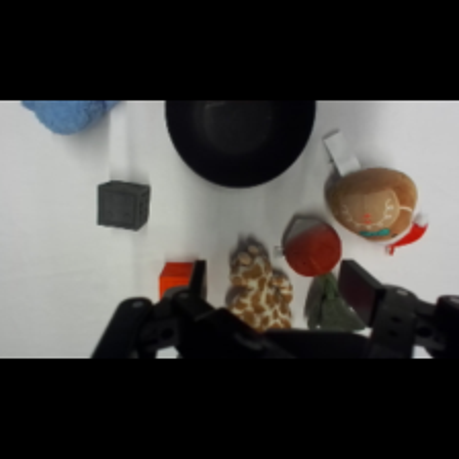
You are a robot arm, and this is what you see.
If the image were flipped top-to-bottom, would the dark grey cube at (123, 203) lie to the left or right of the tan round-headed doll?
left
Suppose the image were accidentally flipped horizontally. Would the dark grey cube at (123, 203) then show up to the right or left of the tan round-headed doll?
right
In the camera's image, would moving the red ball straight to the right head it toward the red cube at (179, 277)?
no
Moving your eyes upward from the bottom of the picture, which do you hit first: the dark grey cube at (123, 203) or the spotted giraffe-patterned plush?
the spotted giraffe-patterned plush
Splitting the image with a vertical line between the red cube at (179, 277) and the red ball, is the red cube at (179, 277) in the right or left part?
left
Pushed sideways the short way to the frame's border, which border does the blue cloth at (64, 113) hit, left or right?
left
